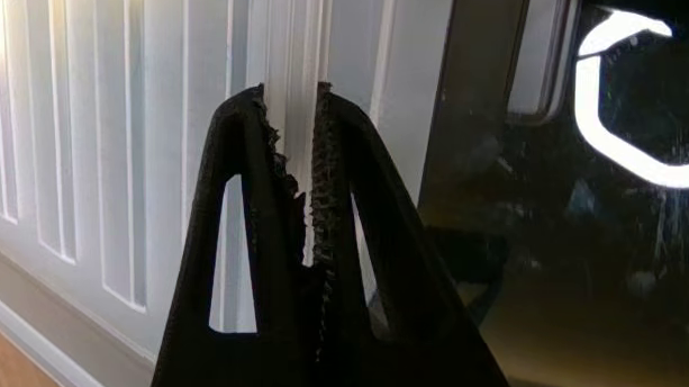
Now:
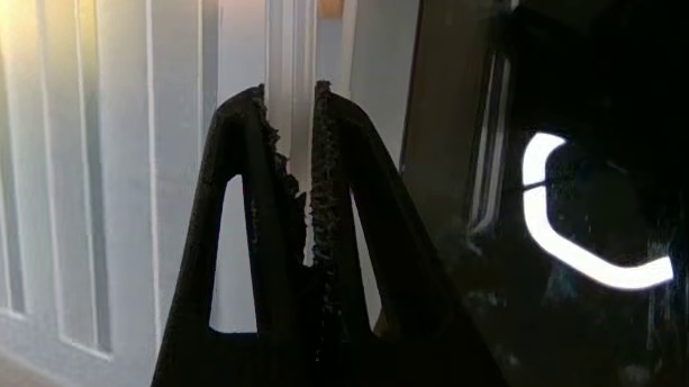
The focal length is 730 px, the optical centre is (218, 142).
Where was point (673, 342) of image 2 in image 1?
[678, 255]
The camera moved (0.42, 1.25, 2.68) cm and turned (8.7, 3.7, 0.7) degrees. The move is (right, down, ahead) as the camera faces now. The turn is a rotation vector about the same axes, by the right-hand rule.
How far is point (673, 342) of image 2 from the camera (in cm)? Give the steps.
Same point in image 1: (678, 255)
Lens distortion: small
With the camera's turn undone = (678, 255) rotated by (-8.7, -3.7, -0.7) degrees = (631, 360)
Shift in x = 631 - 673 = -42 px
Pixels from centre = 631 - 218 = 413 px
Depth = (focal length * move right - pixels from centre * move ahead) / shift = (730 * 0.42 - 413 * 2.68) / (-42) = (306.6 - 1106.84) / (-42) = -800.24 / (-42) = 19.1 cm
